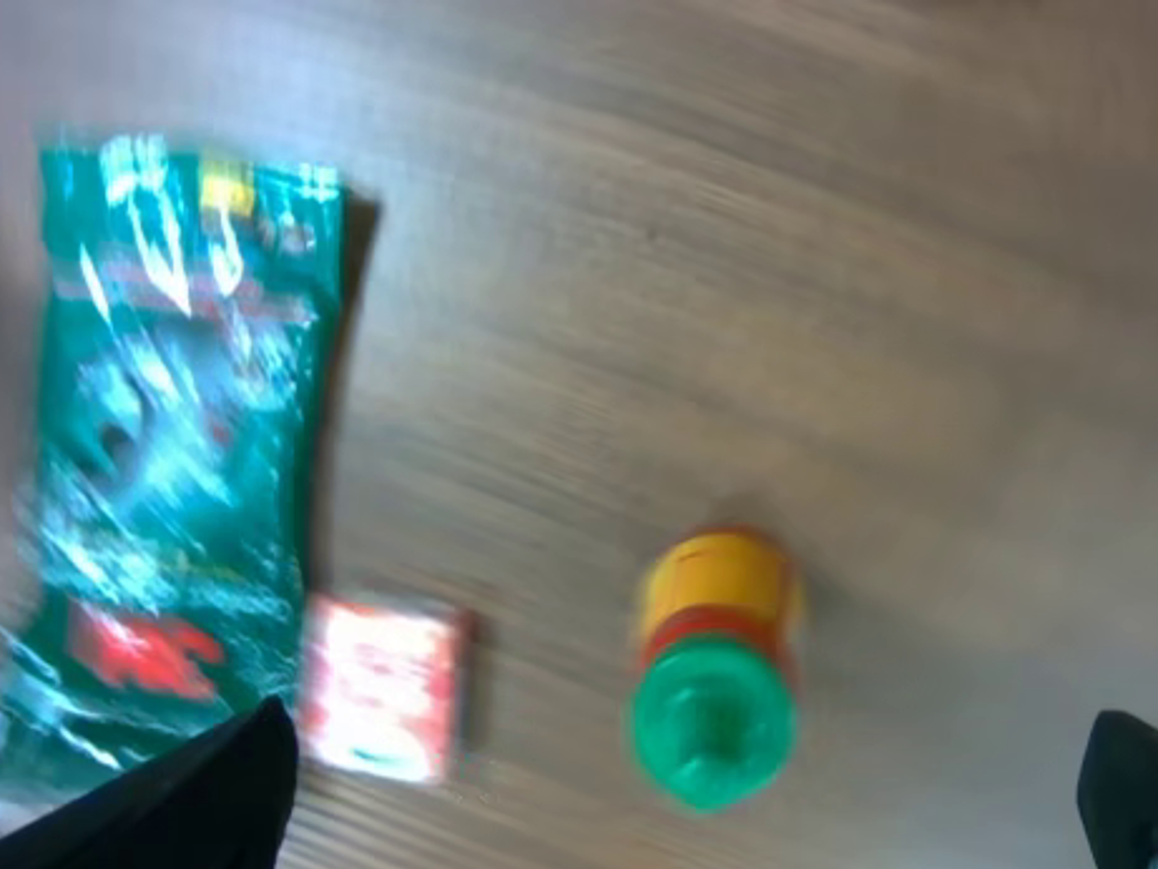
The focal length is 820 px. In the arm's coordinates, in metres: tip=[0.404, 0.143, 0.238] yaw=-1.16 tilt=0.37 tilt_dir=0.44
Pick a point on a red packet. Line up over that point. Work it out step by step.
Red packet: at (380, 707)
Spot straight below the gripper: (697, 495)
Gap right in the image ≈ -0.131 m
Gap up in the image ≈ -0.088 m
Image right, in the arm's axes = (cos(yaw), sin(yaw)) = (cos(-1.16), sin(-1.16)) = (0.399, -0.917)
Image up, in the arm's axes = (-sin(yaw), cos(yaw)) = (0.917, 0.399)
Move = gap right * image right + gap up * image up = -0.131 * (0.399, -0.917) + (-0.088) * (0.917, 0.399) = (-0.133, 0.085) m
Goal = tip + move = (0.404, 0.143) + (-0.133, 0.085) = (0.271, 0.228) m
Distance to move = sqrt((-0.133)^2 + 0.085^2) = 0.158 m
Lined up before the move (within 0.02 m)? 0.158 >= 0.02, so no
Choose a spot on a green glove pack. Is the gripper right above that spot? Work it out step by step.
Green glove pack: at (189, 237)
Spot straight below the gripper: (697, 495)
Gap right in the image ≈ -0.210 m
Gap up in the image ≈ 0.107 m
Image right, in the arm's axes = (cos(yaw), sin(yaw)) = (cos(-1.16), sin(-1.16)) = (0.399, -0.917)
Image up, in the arm's axes = (-sin(yaw), cos(yaw)) = (0.917, 0.399)
Move = gap right * image right + gap up * image up = -0.210 * (0.399, -0.917) + 0.107 * (0.917, 0.399) = (0.014, 0.235) m
Goal = tip + move = (0.404, 0.143) + (0.014, 0.235) = (0.418, 0.378) m
Distance to move = sqrt(0.014^2 + 0.235^2) = 0.235 m
Lined up (within 0.02 m)? 0.235 >= 0.02, so no
